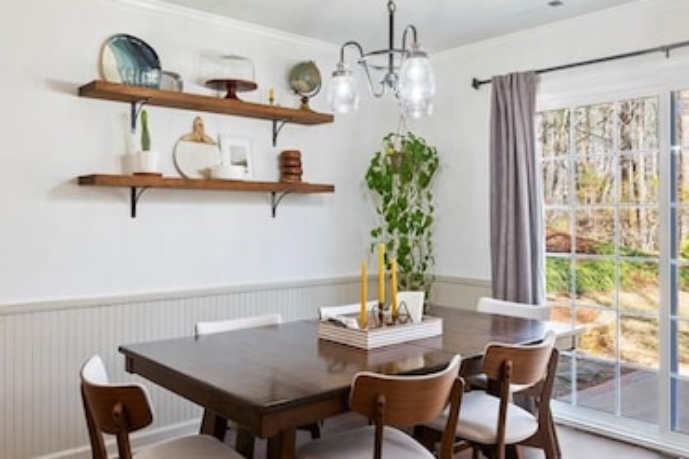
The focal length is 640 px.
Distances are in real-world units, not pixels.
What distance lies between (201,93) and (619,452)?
3.11 m

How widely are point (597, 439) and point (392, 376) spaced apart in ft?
7.35

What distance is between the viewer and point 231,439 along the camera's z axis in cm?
326

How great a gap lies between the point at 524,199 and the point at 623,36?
1064mm

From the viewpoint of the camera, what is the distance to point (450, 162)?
463cm

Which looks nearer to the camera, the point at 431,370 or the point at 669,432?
the point at 431,370

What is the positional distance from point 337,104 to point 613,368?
241 centimetres

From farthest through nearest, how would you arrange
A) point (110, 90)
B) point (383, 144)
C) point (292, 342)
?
point (383, 144)
point (110, 90)
point (292, 342)

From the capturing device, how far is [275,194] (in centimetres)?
415

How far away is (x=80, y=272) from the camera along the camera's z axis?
10.8 feet

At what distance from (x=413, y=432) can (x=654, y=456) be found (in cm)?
144

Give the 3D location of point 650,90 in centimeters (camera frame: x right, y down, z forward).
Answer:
(171, -77, 363)

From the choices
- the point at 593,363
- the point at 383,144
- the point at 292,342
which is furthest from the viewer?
the point at 383,144

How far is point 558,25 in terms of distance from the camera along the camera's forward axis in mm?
4009

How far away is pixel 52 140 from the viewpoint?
3216mm

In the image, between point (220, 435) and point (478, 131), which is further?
point (478, 131)

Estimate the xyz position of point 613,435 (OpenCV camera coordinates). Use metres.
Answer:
(1.57, 1.20, 3.67)

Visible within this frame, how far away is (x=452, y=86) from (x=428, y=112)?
1.97 meters

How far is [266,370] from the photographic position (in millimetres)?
2152

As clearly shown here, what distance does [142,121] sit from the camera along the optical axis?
3.47m

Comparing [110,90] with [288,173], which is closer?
[110,90]

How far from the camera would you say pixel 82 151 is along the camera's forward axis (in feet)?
10.9

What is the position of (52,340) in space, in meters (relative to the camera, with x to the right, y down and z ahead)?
(-1.48, 0.57, 3.18)
